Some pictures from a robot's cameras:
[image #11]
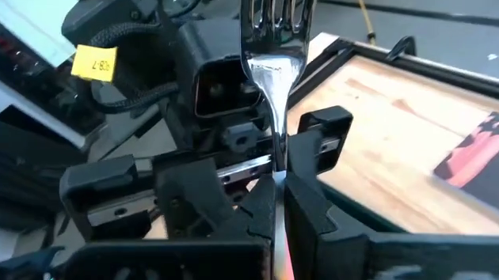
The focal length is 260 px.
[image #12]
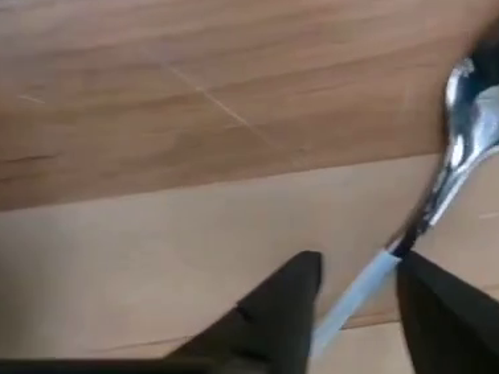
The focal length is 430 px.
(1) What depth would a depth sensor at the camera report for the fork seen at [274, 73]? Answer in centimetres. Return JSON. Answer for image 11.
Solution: {"answer_cm": 11.1}
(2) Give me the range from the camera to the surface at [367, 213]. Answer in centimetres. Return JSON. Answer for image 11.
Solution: {"answer_cm": 39.7}
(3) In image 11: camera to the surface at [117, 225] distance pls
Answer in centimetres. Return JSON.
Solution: {"answer_cm": 14.8}
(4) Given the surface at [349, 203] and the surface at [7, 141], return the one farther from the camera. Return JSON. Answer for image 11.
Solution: {"answer": "surface at [7, 141]"}
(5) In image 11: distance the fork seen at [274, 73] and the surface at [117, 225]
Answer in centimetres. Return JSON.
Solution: {"answer_cm": 12.3}
